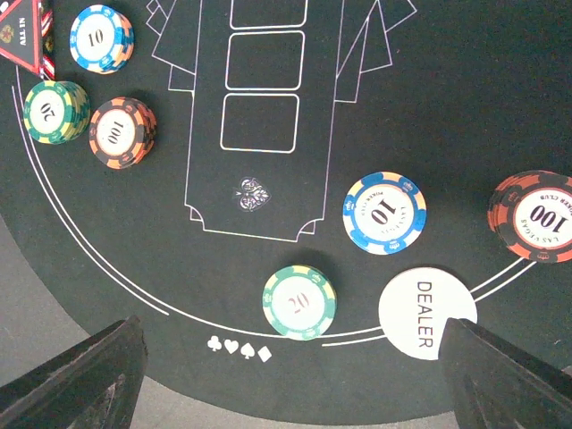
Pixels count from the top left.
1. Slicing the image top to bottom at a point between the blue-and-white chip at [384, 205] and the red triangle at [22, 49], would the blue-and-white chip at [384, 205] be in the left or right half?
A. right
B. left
A.
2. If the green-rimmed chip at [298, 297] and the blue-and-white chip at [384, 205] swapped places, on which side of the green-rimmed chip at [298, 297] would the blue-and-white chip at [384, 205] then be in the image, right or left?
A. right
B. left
B.
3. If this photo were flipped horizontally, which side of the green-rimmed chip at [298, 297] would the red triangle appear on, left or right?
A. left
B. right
B.
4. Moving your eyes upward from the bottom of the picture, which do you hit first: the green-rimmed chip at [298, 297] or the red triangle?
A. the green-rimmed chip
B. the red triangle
A.
